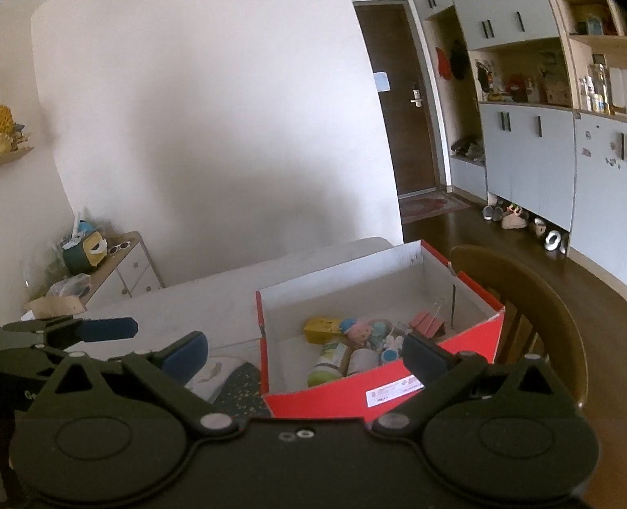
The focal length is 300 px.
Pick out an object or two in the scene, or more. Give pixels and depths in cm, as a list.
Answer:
- dark speckled round mat (244,389): 40.7 cm
- wooden chair (547,312): 35.4 cm
- red cardboard box (467,338): 27.4 cm

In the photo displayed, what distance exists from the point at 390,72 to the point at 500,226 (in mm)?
1781

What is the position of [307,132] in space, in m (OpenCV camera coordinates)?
(-0.023, -0.537, 1.241)

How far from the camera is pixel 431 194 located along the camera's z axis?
2982 millimetres

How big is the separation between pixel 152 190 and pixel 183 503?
1446 mm

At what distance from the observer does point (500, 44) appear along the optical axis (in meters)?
1.413

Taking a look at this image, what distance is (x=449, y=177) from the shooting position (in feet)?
9.441

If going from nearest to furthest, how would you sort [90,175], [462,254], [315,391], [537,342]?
[315,391] < [537,342] < [462,254] < [90,175]

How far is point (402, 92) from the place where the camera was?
2.608m

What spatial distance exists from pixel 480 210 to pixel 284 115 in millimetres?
2090

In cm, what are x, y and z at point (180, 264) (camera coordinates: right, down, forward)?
(-66.7, 4.8, 140.3)

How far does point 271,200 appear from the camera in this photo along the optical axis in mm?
1351

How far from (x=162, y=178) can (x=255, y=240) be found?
53.9 centimetres

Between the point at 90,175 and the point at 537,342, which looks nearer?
the point at 537,342

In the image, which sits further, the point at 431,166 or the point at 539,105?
the point at 431,166

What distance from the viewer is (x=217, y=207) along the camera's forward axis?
1.322 meters

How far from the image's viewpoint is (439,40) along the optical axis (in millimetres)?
2213

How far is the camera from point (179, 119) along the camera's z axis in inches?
44.30
